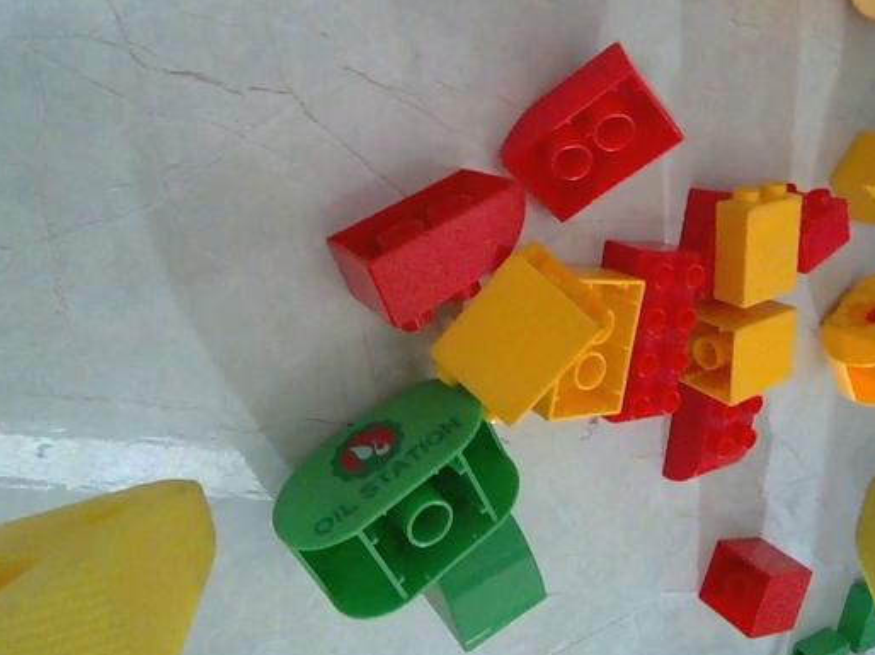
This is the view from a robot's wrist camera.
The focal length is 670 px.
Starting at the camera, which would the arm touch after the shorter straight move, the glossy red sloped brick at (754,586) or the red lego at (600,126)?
the red lego
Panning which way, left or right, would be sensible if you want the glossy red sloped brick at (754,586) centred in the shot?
right
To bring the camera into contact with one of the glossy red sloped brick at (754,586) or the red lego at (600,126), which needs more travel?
the glossy red sloped brick
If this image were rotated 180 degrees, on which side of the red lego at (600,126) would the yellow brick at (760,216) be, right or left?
left
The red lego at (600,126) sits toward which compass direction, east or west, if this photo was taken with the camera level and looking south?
west
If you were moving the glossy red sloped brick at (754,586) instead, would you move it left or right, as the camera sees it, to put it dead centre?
left
